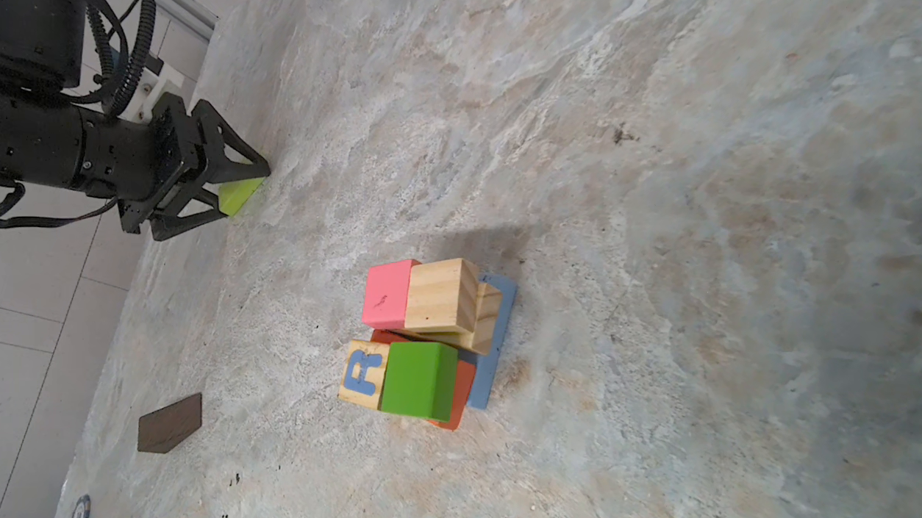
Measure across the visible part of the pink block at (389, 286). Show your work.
Actual size ≈ 3.2 cm
Edges: (379, 328), (395, 262)
Size in pixels = √((395 - 379)² + (328 - 262)²) = 68 px
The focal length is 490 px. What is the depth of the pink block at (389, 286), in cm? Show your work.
Distance from the camera = focal length · actual size / size in pixels = 490 · 3.2 / 68 = 23.1 cm
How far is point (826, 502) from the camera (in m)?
0.152
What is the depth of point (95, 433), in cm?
58.6
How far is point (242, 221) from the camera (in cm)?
47.7
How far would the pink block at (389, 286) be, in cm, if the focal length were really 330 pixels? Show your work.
Distance from the camera = focal length · actual size / size in pixels = 330 · 3.2 / 68 = 15.5 cm
